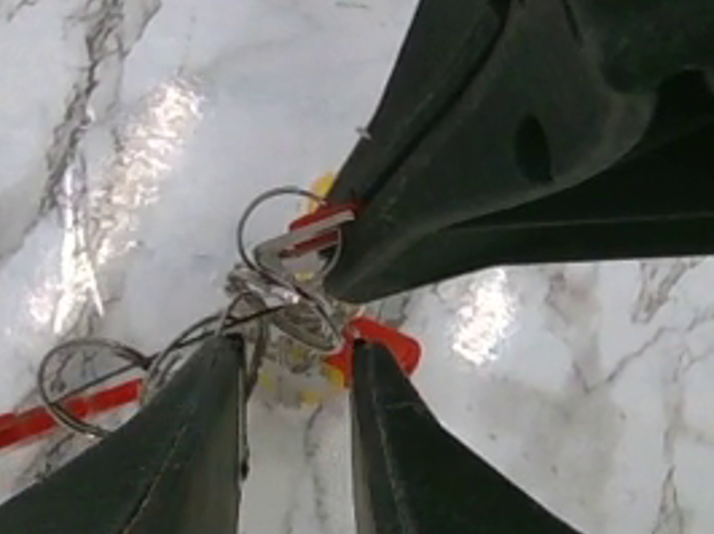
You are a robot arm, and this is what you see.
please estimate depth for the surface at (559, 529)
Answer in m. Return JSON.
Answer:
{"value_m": 0.085}
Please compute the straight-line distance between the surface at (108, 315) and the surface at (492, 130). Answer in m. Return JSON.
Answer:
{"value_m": 0.213}
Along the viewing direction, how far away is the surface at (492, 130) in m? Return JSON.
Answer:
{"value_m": 0.127}
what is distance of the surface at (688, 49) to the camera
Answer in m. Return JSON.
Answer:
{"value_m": 0.077}
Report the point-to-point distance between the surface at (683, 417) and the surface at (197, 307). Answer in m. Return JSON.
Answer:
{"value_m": 0.171}
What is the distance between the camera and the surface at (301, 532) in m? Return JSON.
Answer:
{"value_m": 0.321}
